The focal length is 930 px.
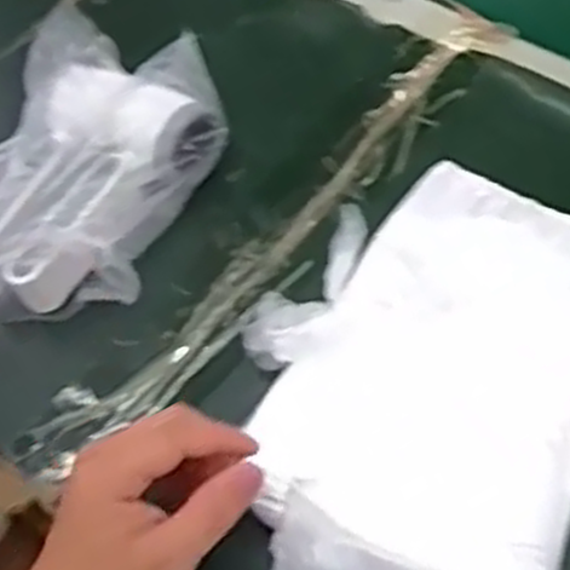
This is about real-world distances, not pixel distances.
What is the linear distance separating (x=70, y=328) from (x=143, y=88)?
15.9 cm

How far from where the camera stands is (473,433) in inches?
18.48

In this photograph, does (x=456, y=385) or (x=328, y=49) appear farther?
(x=328, y=49)

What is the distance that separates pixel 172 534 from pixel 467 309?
0.19m

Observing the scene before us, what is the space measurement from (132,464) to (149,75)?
0.884 feet

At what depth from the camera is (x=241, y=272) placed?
0.60 meters

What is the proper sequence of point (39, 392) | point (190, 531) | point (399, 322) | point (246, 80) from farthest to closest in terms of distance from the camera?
point (246, 80) → point (39, 392) → point (399, 322) → point (190, 531)

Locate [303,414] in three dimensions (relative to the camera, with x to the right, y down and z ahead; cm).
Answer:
(1.1, 6.7, 49.8)

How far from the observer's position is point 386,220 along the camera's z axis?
0.55 meters

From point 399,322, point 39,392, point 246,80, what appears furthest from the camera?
point 246,80

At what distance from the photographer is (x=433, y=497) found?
459 millimetres

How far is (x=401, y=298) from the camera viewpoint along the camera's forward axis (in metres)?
0.51

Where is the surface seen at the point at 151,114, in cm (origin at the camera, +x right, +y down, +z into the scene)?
(-8.5, -11.1, 60.6)

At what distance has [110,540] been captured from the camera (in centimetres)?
44.4

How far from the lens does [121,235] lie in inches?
22.27

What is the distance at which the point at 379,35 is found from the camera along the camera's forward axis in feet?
2.24

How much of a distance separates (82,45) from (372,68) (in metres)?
0.20

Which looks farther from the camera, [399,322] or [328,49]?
[328,49]

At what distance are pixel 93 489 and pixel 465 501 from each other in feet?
0.57

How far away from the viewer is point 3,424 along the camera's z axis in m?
0.56

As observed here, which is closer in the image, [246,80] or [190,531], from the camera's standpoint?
[190,531]

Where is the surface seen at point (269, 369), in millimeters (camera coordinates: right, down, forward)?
(-8, 47, 542)
